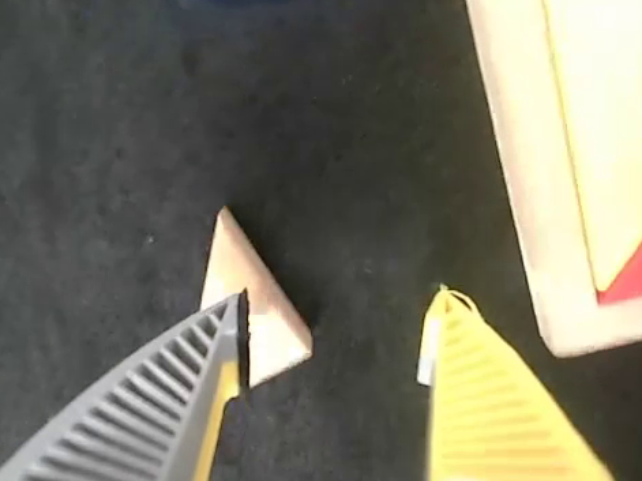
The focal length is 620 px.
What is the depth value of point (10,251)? 130 mm from the camera.
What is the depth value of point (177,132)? 122 mm from the camera.
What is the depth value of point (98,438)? 86 mm from the camera.
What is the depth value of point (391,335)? 138 mm from the camera.
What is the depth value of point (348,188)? 127 mm from the camera.
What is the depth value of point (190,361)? 104 mm from the camera.
